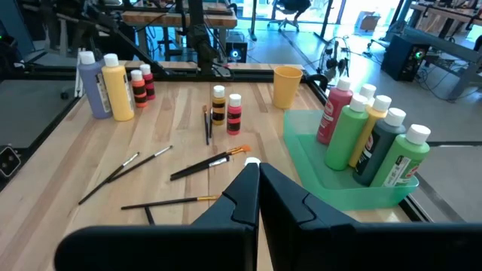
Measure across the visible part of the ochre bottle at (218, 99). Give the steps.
Real span ≈ 10.0 cm
Edges: (217, 124), (219, 85)
Span in pixels = √((219 − 217)² + (124 − 85)²) = 39 px
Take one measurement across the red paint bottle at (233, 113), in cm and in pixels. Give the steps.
Real span ≈ 9.9 cm
Edges: (232, 134), (235, 94)
Span in pixels = √((235 − 232)² + (134 − 94)²) = 40 px
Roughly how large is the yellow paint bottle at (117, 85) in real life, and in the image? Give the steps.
Real span ≈ 16.1 cm
Edges: (109, 53), (126, 120)
Span in pixels = √((126 − 109)² + (120 − 53)²) = 69 px
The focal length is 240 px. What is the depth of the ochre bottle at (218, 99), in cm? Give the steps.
Depth = focal length × real span ÷ span in pixels = 240 × 10.0 ÷ 39 = 61.5 cm
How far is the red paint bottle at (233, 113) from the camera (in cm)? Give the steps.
Depth = focal length × real span ÷ span in pixels = 240 × 9.9 ÷ 40 = 59.4 cm
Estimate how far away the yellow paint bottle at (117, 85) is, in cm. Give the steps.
Depth = focal length × real span ÷ span in pixels = 240 × 16.1 ÷ 69 = 56.0 cm
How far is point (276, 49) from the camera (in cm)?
361.9
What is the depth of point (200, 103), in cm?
71.5
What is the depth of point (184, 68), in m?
0.881
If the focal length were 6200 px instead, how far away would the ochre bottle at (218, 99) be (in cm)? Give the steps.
Depth = focal length × real span ÷ span in pixels = 6200 × 10.0 ÷ 39 = 1589.7 cm
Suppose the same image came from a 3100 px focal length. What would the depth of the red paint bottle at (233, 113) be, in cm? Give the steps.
Depth = focal length × real span ÷ span in pixels = 3100 × 9.9 ÷ 40 = 767.2 cm
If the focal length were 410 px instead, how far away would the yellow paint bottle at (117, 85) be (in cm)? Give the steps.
Depth = focal length × real span ÷ span in pixels = 410 × 16.1 ÷ 69 = 95.7 cm
